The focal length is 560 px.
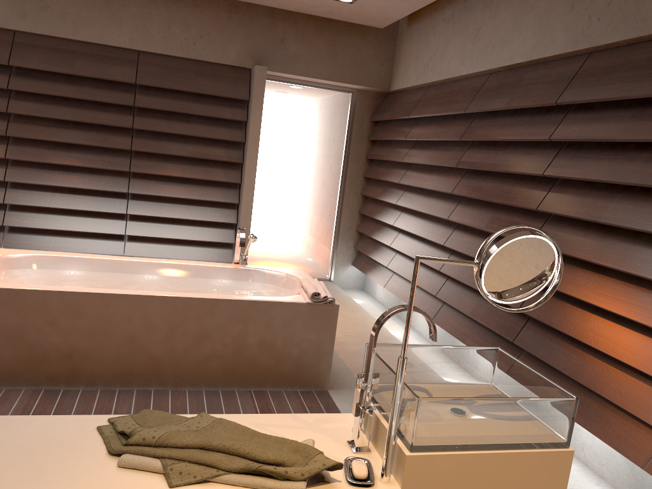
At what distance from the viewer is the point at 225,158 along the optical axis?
516 centimetres

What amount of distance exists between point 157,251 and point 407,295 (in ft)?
7.54

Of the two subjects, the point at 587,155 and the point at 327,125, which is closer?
the point at 587,155

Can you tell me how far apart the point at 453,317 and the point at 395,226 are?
121cm

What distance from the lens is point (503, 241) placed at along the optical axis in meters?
1.13

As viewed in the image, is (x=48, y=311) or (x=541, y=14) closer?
(x=48, y=311)

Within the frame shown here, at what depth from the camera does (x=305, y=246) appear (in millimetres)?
5883

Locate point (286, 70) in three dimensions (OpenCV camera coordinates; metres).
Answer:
(-0.37, -1.61, 5.23)

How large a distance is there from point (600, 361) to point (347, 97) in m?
3.84

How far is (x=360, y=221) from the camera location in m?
5.96

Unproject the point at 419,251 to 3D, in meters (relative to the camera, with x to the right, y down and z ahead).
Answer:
(0.74, 0.06, 4.51)

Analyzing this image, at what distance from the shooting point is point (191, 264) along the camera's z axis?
3.67m

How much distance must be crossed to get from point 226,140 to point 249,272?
75.6 inches

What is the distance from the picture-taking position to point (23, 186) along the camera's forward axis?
191 inches

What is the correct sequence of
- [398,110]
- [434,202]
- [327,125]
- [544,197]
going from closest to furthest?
[544,197]
[434,202]
[398,110]
[327,125]

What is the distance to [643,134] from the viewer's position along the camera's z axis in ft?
7.97

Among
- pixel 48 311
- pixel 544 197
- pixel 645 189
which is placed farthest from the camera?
pixel 544 197

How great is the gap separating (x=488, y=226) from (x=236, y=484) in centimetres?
274

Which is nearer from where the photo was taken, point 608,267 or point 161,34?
point 608,267

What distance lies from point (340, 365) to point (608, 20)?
241 centimetres

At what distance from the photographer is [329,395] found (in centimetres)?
310

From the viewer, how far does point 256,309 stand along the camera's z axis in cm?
299

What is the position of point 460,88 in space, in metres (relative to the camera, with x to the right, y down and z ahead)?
(1.01, -1.17, 4.24)
